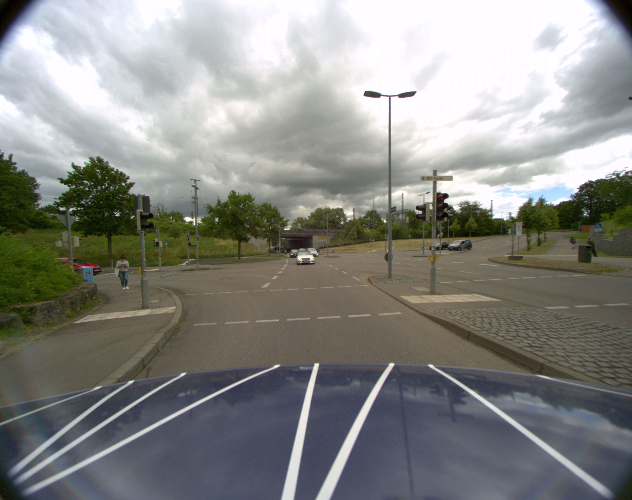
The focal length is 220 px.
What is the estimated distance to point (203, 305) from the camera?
297 inches

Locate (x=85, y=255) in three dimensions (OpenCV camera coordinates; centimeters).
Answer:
(-2779, 39, 2657)

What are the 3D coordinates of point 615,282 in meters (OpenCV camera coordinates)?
(10.66, 1.06, 7.93)

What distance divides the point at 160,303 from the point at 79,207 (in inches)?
1070

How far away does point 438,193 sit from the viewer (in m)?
6.42

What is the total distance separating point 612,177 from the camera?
177 feet

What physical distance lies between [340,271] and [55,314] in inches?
473

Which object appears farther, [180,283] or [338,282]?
[180,283]

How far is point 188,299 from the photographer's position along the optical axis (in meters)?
8.57

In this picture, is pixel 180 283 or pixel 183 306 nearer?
pixel 183 306

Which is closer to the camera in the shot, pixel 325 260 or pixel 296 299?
pixel 296 299

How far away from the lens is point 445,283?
9.15m

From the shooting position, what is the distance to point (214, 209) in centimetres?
3135

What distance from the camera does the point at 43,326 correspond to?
475cm

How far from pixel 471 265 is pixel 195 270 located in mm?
23040

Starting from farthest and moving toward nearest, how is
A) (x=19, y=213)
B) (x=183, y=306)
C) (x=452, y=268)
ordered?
1. (x=19, y=213)
2. (x=452, y=268)
3. (x=183, y=306)

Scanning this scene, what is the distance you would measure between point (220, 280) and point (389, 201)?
10.9m

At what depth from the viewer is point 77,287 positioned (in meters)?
7.81

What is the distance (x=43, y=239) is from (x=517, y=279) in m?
55.2

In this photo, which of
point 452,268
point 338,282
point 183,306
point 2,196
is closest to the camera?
point 183,306

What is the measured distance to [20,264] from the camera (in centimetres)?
565

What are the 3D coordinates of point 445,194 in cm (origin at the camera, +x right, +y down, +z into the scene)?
(365, -164, 634)

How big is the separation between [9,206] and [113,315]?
3264 centimetres
